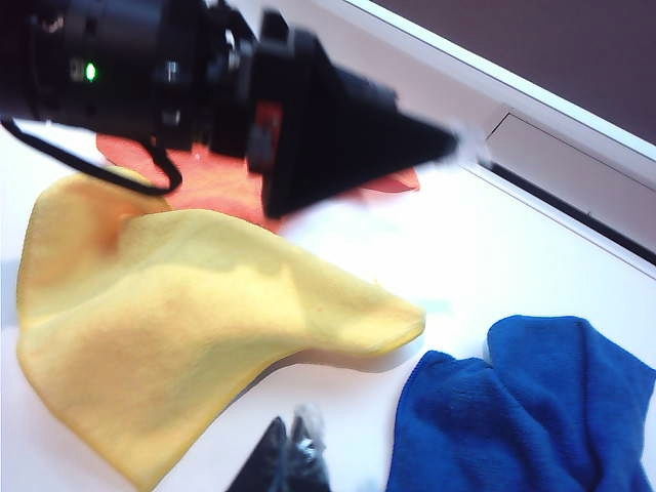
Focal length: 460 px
Say the depth of the blue cloth at 523,411. I need it in centimeters. Round it. Answer in a sentence.
The image puts the blue cloth at 523,411 at a depth of 28 cm.

If I'm looking through this camera, how far away is the rag at 174,337? I need it in centimeters. Round it. Answer in a sentence.
The rag at 174,337 has a depth from the camera of 27 cm.

Give me the range from the camera to point 58,63. I need it in centimeters. Round it. Tell me briefly.
The camera is separated from point 58,63 by 16 cm.

What distance is there between the rag at 174,337 and point 58,63? I need it in centimeters. Round it. Answer in a sentence.
The estimated distance from point 58,63 to the rag at 174,337 is 16 cm.

Tell me how far into the scene point 447,150 sits, measured from the camera. I need it in centimeters. Round it. Tell me briefly.
From the lens, point 447,150 is about 20 cm away.

